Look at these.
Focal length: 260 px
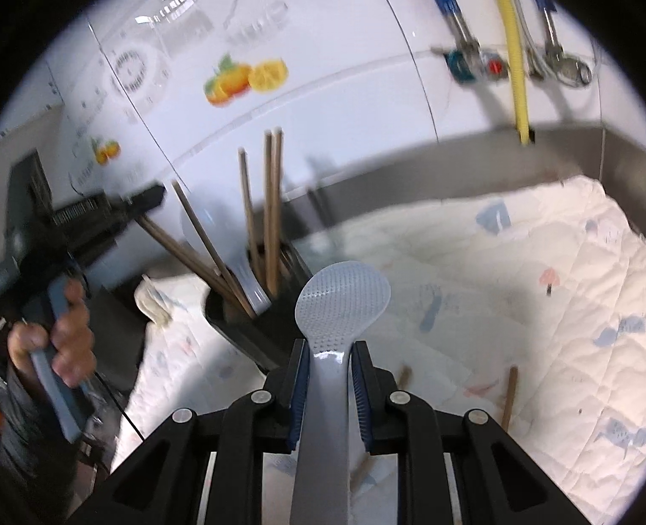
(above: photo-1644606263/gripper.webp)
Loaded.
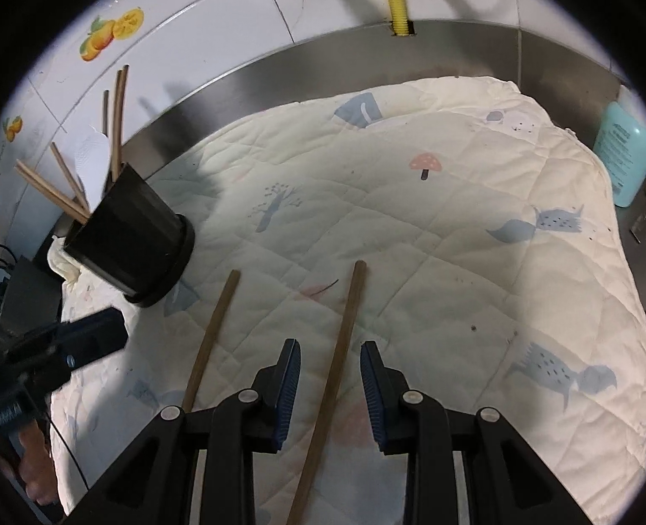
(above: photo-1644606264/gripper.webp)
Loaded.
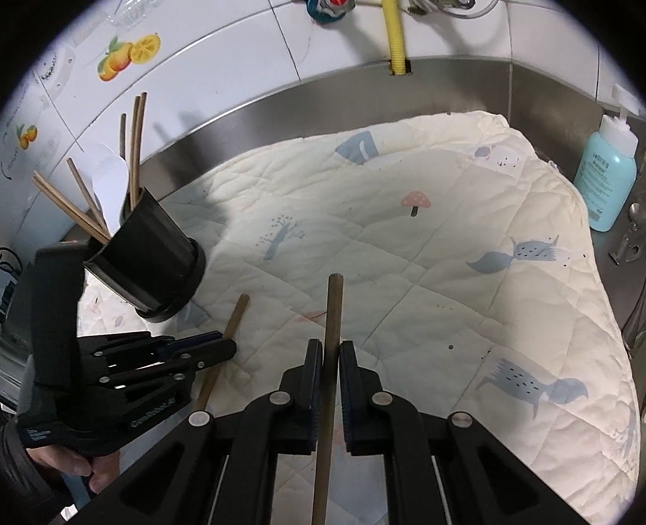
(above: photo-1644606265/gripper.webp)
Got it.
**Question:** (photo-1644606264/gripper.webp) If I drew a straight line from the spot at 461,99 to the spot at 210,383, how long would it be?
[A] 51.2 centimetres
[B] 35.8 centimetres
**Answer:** B

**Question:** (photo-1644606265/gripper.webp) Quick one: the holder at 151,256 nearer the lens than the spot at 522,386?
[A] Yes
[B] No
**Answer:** B

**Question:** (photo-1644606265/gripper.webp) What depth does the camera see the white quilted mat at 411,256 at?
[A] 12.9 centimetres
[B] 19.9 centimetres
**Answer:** B

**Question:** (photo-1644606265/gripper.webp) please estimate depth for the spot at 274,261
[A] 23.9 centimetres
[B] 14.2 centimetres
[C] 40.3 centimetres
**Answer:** A

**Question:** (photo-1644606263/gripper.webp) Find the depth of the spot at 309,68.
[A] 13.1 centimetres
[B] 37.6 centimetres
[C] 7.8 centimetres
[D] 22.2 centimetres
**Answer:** D

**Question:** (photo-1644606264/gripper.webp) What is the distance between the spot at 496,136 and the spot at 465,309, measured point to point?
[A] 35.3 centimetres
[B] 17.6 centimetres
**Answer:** B

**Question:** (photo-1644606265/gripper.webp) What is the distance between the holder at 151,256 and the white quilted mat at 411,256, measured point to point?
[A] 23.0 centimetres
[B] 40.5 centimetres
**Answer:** A

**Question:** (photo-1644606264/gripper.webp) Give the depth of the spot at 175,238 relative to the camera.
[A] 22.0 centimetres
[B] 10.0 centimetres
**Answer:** A

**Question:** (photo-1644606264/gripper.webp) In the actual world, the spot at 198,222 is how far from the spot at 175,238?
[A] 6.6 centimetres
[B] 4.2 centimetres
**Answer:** B

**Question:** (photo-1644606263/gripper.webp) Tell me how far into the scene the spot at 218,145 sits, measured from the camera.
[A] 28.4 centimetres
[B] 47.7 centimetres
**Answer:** A

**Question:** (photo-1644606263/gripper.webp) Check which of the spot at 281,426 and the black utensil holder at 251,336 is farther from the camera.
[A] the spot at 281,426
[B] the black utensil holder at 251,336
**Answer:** B

